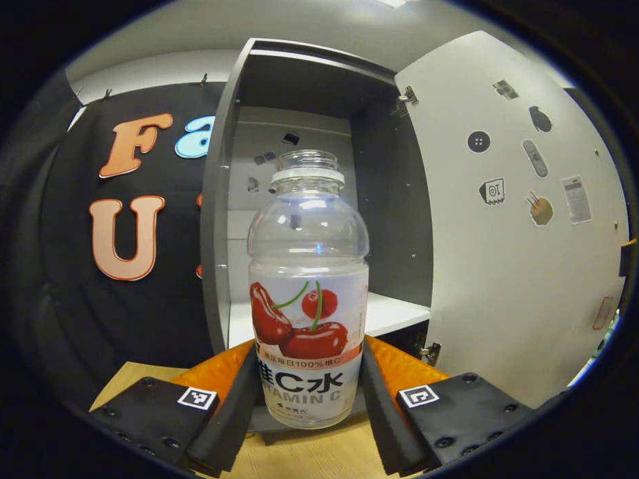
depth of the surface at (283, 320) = 8.6 centimetres.
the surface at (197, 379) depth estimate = 7.3 centimetres.
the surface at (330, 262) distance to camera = 9.2 centimetres.
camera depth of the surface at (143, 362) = 47.2 centimetres.
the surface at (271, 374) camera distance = 9.3 centimetres.
